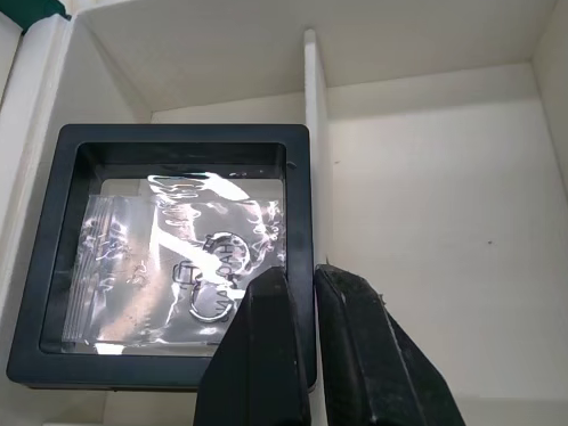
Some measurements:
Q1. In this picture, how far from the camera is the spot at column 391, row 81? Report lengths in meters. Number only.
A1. 0.176

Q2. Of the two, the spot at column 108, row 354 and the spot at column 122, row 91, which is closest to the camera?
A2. spot at column 108, row 354

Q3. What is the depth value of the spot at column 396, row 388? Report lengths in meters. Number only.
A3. 0.062

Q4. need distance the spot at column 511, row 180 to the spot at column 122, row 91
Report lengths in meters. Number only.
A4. 0.142

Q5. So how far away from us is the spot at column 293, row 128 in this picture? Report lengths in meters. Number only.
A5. 0.115

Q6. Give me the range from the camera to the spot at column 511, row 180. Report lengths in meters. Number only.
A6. 0.154

